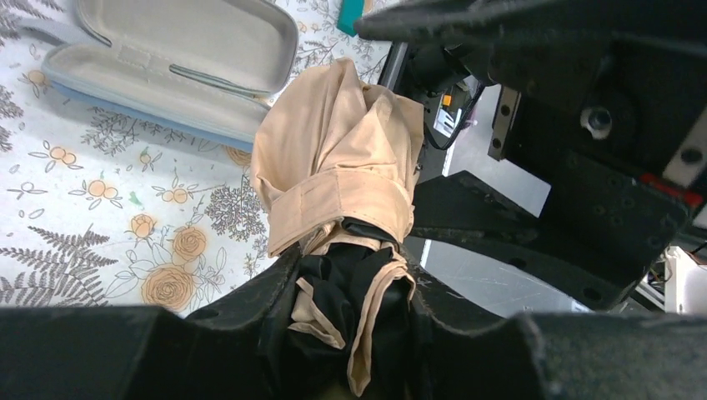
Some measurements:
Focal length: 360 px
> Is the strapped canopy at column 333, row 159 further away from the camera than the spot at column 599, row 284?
no
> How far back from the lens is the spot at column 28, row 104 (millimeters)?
269 millimeters
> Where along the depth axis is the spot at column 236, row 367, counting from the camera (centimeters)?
5.6 centimeters
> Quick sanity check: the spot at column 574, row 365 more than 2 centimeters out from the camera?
yes
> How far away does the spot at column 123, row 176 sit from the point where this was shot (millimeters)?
294 millimeters
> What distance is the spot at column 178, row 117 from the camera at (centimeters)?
28.4 centimeters
